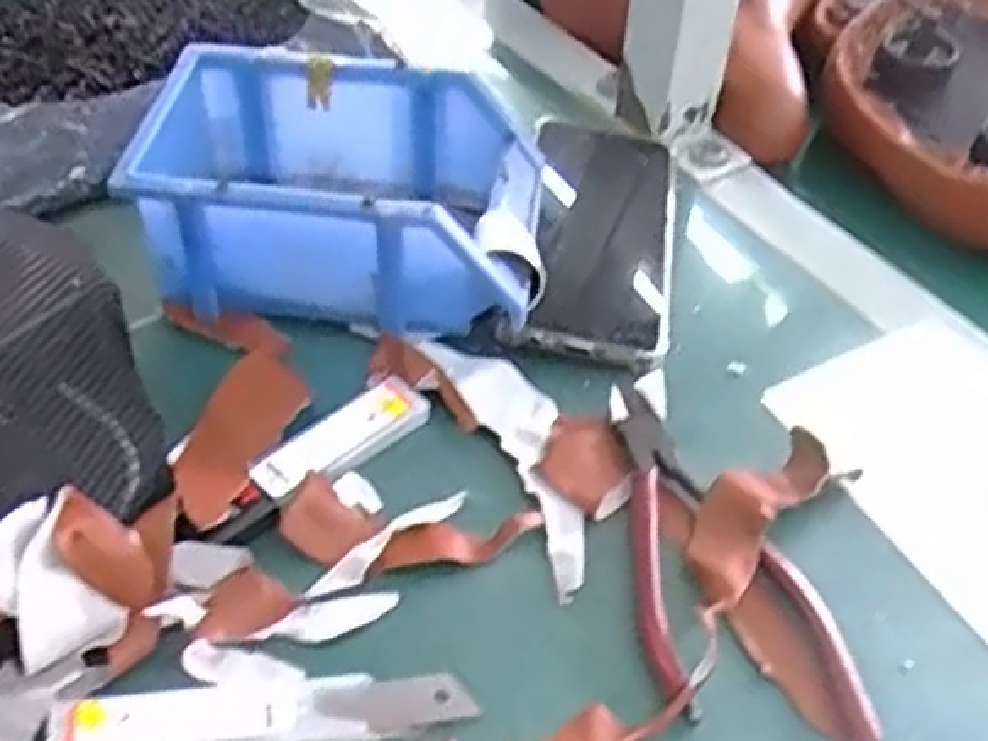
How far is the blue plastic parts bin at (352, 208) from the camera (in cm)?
55.4
